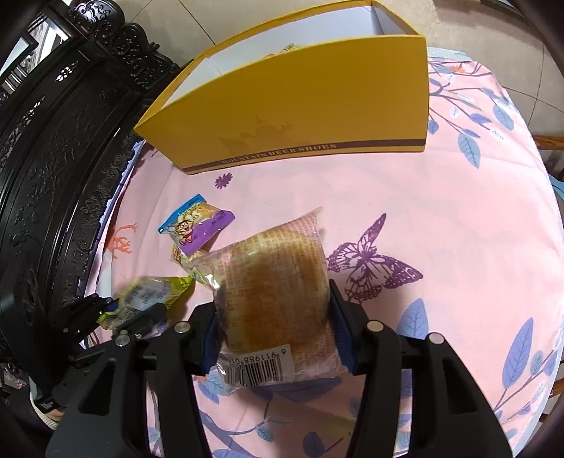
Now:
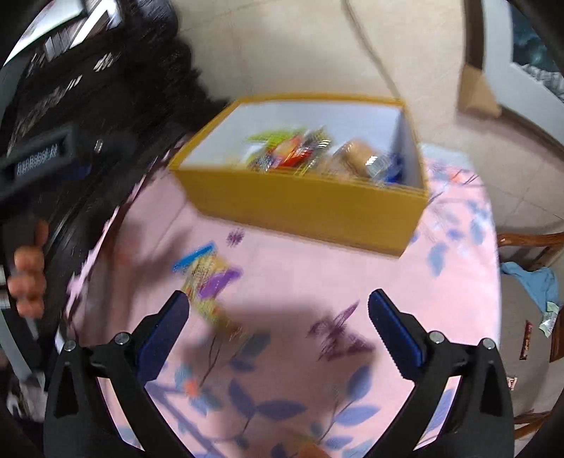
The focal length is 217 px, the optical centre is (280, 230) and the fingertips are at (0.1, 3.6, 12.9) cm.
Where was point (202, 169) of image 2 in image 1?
[170, 104]
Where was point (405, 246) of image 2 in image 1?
[425, 134]
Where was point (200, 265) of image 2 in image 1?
[185, 219]
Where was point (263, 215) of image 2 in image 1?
[248, 138]
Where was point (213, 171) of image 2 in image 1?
[181, 98]
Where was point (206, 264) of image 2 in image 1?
[191, 216]
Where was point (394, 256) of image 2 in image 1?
[417, 147]
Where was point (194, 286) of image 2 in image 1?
[179, 243]
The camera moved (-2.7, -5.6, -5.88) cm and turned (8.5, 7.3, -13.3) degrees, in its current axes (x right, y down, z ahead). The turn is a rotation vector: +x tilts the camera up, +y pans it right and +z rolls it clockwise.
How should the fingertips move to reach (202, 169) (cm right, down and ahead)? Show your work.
Match in image 1: (170, 104)
Lens distortion: too large to triangulate
Depth ≈ 24.4 cm
Right of the camera ≈ -9.4 cm
Down from the camera ≈ -7.4 cm
From the fingertips = (right, down, depth) - fingertips = (-9.4, -7.4, 24.4) - (0.1, 3.6, 12.9) = (-9.5, -11.0, 11.5) cm
Between the fingers? no
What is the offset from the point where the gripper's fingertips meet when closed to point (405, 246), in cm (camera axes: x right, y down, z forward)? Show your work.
Match in image 1: (425, 134)
Lens distortion: too large to triangulate
Depth ≈ 22.4 cm
Right of the camera ≈ 14.7 cm
Down from the camera ≈ 1.8 cm
From the fingertips = (right, down, depth) - fingertips = (14.7, 1.8, 22.4) - (0.1, 3.6, 12.9) = (14.6, -1.8, 9.5) cm
Between the fingers? no
